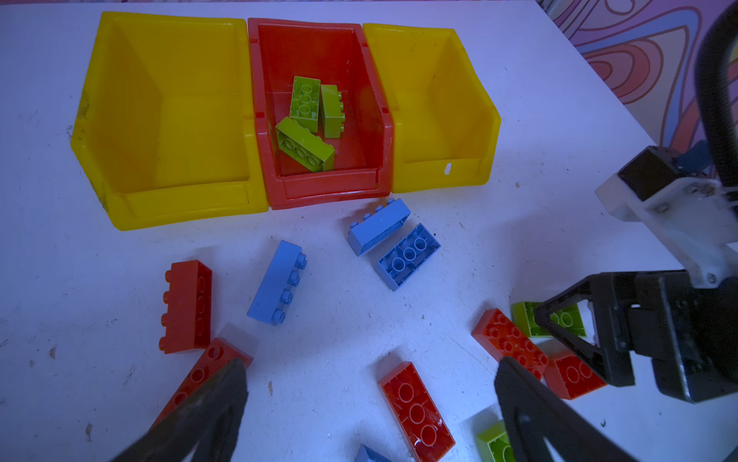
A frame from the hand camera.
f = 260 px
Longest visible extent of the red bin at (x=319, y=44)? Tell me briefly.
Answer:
Around 18.4cm long.
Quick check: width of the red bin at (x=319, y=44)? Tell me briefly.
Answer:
12.0cm wide.
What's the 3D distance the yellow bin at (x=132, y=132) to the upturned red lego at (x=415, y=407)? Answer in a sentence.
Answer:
My estimate is 33.6cm.
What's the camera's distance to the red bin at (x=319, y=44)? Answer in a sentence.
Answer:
That's 29.1cm.
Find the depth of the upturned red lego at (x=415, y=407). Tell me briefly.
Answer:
20.8cm, roughly.
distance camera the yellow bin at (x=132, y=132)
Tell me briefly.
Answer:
Approximately 23.7cm.
